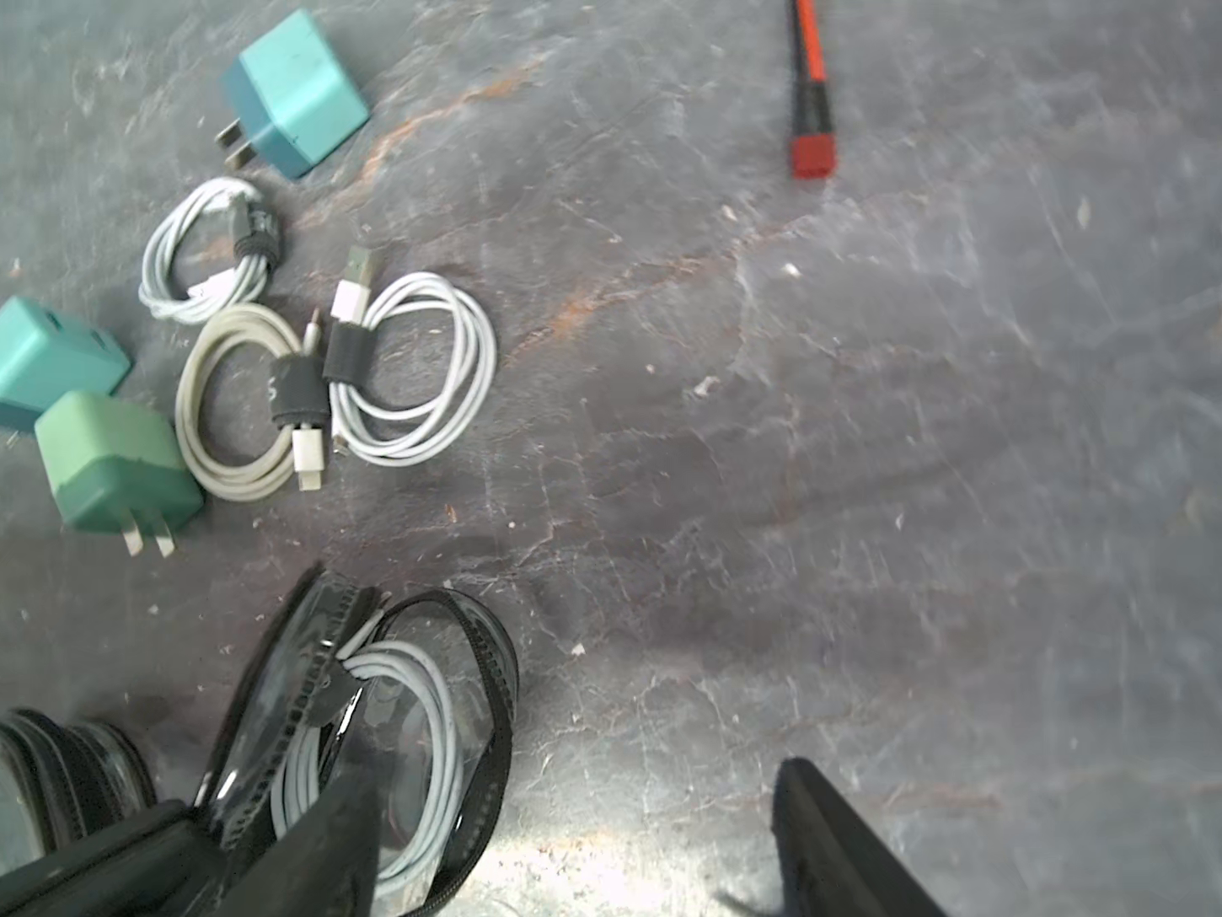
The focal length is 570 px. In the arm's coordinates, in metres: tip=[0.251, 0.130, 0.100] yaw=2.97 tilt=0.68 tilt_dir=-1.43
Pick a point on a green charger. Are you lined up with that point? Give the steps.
Green charger: at (125, 490)
Where the gripper would land if lowered straight down: (641, 710)
Offset right in the image ≈ -0.183 m
Offset up in the image ≈ 0.068 m
Image right, in the arm's axes = (cos(yaw), sin(yaw)) = (cos(2.97), sin(2.97)) = (-0.985, 0.171)
Image up, in the arm's axes = (-sin(yaw), cos(yaw)) = (-0.171, -0.985)
Move = offset right * image right + offset up * image up = -0.183 * (-0.985, 0.171) + 0.068 * (-0.171, -0.985) = (0.169, -0.098) m
Goal = tip + move = (0.251, 0.130) + (0.169, -0.098) = (0.420, 0.032) m
Length of the move = sqrt(0.169^2 + (-0.098)^2) = 0.195 m
Lined up (within 0.02 m)? 0.195 >= 0.02, so no
